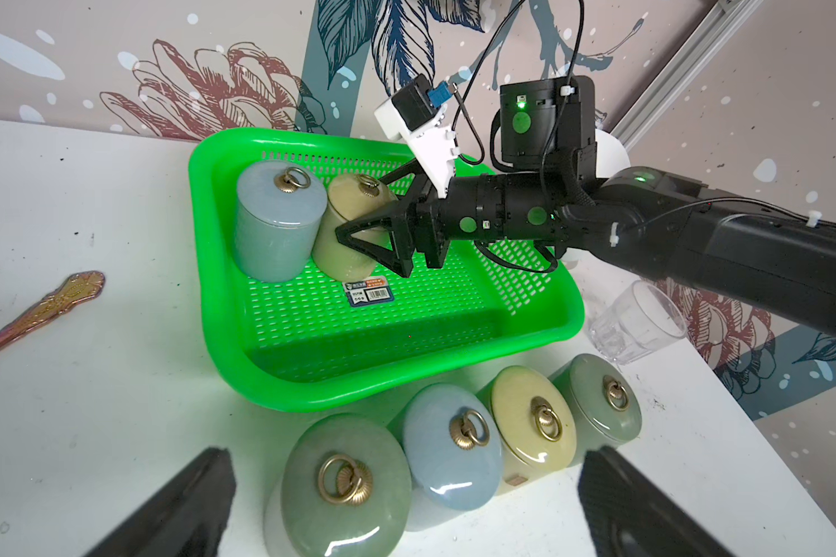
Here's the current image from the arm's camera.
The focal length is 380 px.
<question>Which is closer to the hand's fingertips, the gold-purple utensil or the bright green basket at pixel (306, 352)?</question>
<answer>bright green basket</answer>
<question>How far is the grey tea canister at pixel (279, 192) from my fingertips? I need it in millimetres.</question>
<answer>283</answer>
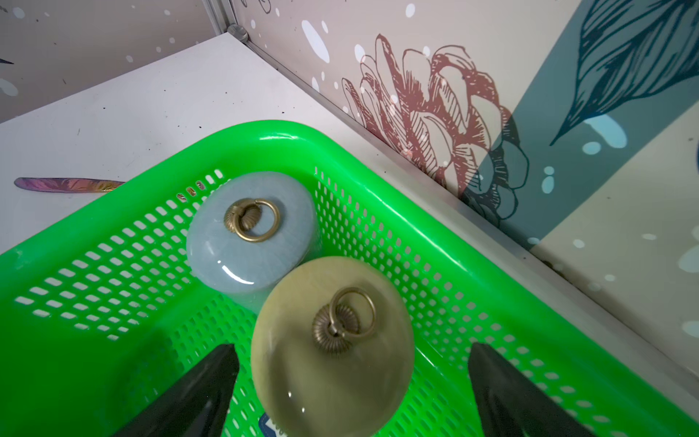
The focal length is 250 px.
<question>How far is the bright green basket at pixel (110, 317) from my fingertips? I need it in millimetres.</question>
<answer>194</answer>
